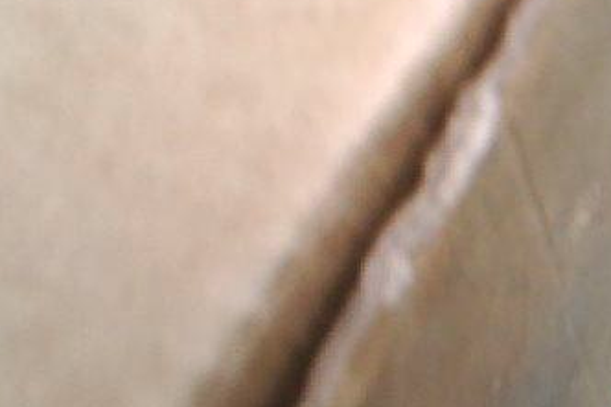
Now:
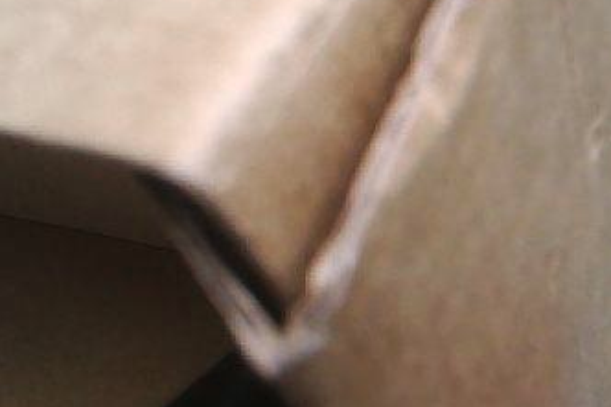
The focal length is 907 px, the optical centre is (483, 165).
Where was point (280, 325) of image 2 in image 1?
moved
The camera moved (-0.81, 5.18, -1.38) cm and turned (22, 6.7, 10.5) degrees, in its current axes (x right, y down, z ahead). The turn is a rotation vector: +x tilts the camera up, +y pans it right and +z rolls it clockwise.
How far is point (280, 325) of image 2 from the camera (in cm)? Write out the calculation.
Same point in image 1: it moved, so can't triangulate
Estimated depth ≈ 6.5 cm
